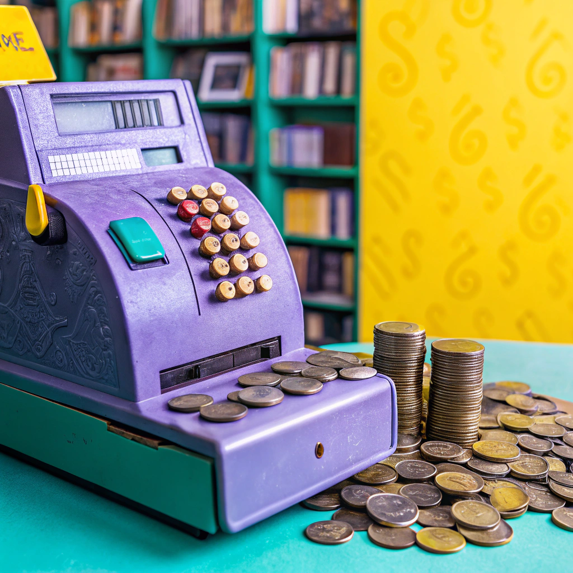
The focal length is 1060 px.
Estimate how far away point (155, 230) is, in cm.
52.4
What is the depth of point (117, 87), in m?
0.571
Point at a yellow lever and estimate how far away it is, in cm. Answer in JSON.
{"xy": [36, 211], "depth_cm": 50.2}
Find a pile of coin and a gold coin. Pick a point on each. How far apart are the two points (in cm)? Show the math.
Pile of coin: pixel (403, 367), depth ≈ 55.4 cm
Gold coin: pixel (496, 451), depth ≈ 54.1 cm
Offset across the image ≈ 6.2 cm
Depth offset = 55.4 - 54.1 = 1.3 cm
Distance = sqrt(offset across the image^2 + depth offset^2) = sqrt(6.2^2 + 1.3^2) = 6.3 cm
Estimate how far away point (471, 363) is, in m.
0.544
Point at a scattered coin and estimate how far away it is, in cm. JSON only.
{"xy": [488, 535], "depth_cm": 47.3}
